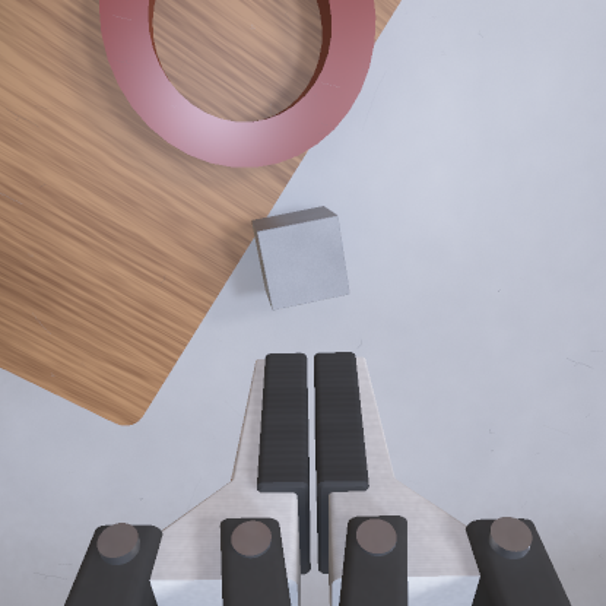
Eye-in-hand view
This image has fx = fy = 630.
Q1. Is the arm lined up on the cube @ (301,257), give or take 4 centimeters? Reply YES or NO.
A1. NO.

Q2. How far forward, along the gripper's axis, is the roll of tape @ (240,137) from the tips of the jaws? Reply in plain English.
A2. 19.7 centimeters.

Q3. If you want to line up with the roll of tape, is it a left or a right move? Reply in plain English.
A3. Left!

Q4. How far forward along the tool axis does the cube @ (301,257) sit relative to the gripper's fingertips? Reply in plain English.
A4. Around 17.0 centimeters forward.

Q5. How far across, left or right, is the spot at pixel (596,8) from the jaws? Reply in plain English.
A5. That's 14.1 centimeters to the right.

